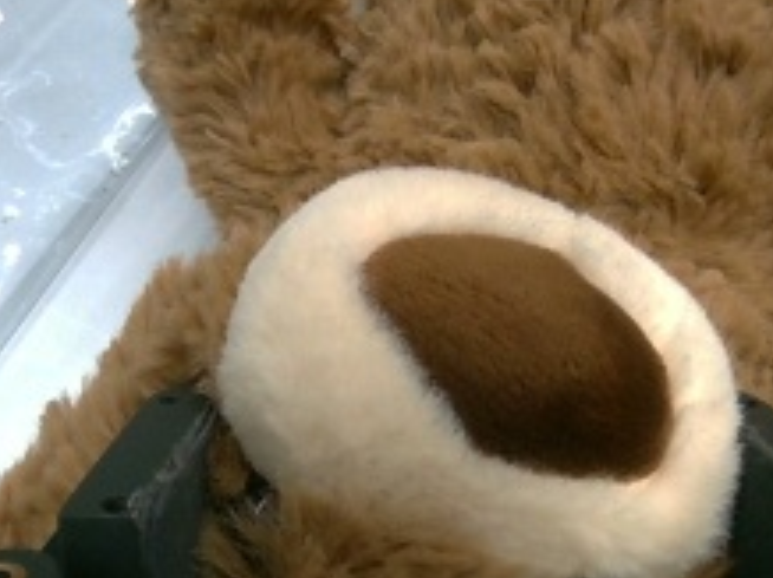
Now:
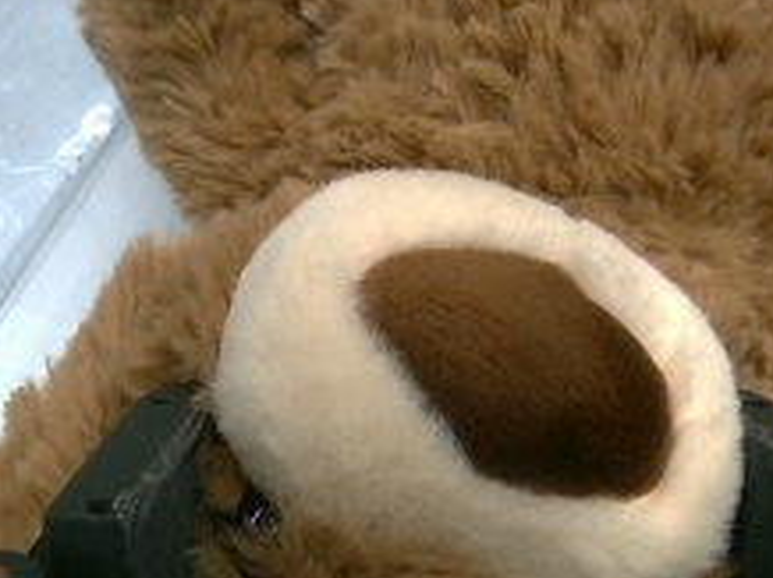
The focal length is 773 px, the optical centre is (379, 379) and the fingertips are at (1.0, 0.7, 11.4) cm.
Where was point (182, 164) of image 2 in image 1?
[222, 192]
